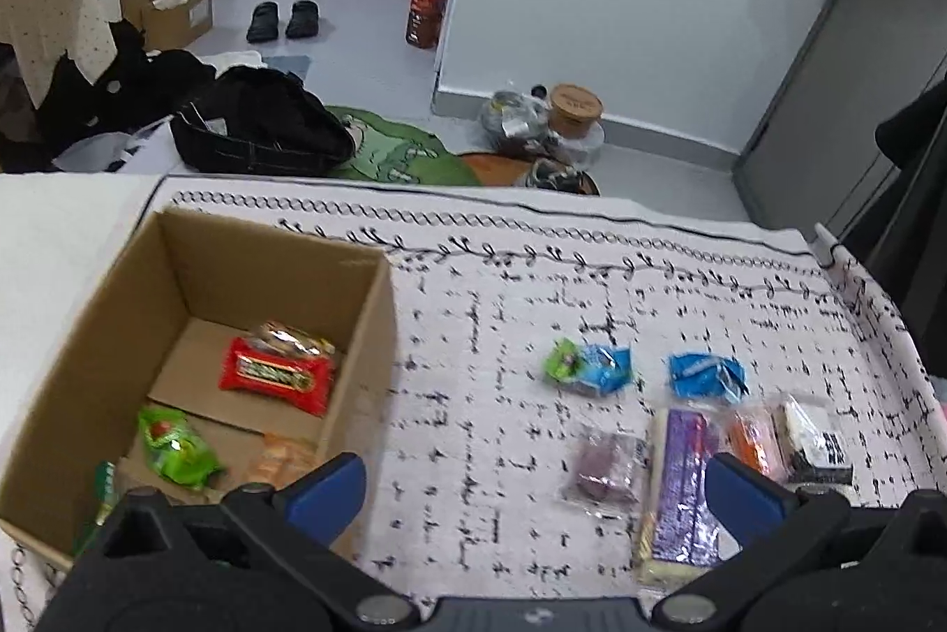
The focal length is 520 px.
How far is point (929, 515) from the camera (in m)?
0.071
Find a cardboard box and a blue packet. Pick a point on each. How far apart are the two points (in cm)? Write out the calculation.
Cardboard box: pixel (194, 281), depth: about 28.1 cm
Blue packet: pixel (698, 376), depth: about 35.6 cm
Offset in the image plane: about 34.1 cm
Depth offset = 35.6 - 28.1 = 7.5 cm
Distance = sqrt(offset in the image plane^2 + depth offset^2) = sqrt(34.1^2 + 7.5^2) = 34.9 cm
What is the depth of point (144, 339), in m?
0.251
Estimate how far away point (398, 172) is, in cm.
112.9
